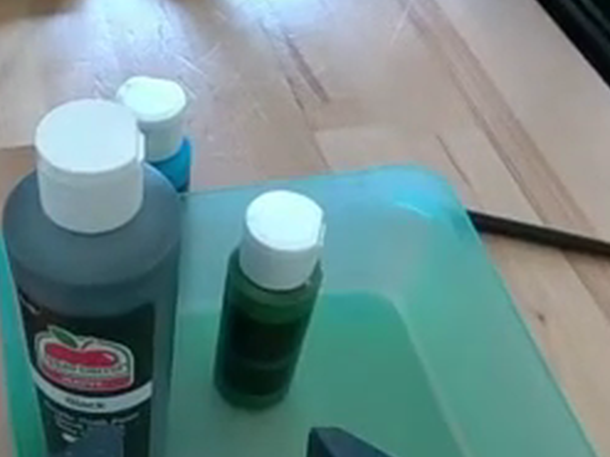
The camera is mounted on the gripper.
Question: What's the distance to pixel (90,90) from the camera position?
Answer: 45.7 cm.

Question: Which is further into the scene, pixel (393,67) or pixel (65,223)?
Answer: Pixel (393,67).

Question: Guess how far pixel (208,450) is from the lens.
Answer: 31.7 cm.

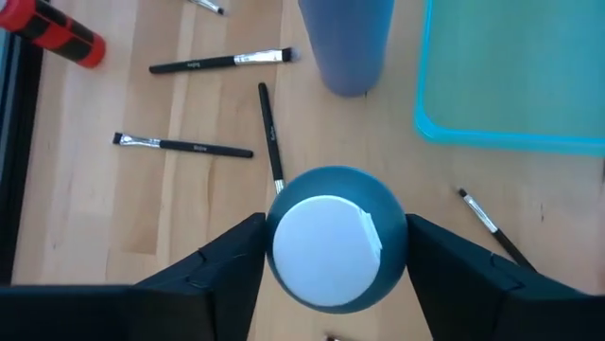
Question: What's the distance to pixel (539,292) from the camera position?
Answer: 5.7 cm.

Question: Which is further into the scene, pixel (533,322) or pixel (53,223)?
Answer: Pixel (53,223).

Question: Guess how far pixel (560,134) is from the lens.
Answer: 21.4 cm.

